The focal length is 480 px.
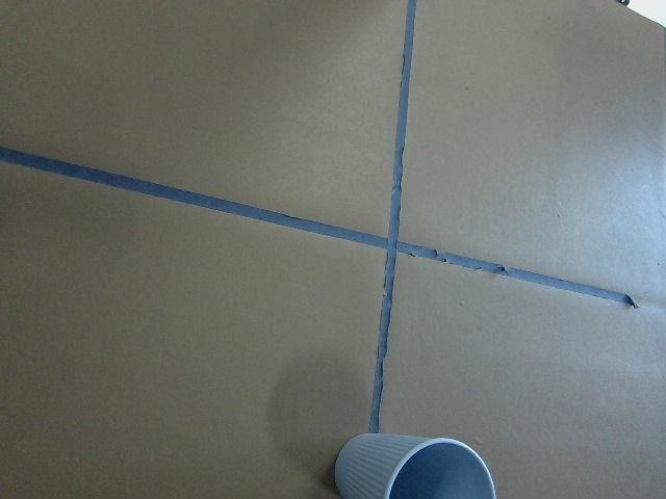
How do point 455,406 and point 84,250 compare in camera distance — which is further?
point 455,406

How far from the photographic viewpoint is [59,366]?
1.072 ft

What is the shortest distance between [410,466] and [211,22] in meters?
0.402

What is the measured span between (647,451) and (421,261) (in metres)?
0.337

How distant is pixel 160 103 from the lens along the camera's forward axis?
0.384 metres

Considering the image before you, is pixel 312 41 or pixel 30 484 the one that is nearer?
pixel 30 484

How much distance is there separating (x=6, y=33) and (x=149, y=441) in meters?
0.312

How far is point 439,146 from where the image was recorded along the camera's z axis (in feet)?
1.586

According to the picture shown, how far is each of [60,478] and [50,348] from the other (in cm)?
8.5

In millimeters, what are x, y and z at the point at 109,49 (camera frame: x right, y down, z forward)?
(-174, -158, 376)

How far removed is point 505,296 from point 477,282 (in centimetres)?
3.6

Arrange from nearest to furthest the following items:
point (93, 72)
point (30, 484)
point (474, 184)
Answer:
point (30, 484)
point (93, 72)
point (474, 184)

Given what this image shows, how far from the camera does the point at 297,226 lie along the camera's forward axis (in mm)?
410

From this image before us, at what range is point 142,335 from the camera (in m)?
0.349

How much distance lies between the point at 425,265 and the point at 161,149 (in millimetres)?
250

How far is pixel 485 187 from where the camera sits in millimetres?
497

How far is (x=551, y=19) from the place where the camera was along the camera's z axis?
58.2 cm

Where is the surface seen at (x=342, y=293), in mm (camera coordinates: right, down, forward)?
(8, 36, 415)

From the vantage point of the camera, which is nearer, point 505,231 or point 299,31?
point 299,31

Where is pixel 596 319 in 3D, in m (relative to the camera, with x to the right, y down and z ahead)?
(0.285, 0.073, 0.524)

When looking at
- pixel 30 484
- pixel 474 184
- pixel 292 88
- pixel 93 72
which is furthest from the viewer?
pixel 474 184

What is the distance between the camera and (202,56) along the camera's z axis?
40.5cm

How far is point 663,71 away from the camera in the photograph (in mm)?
655
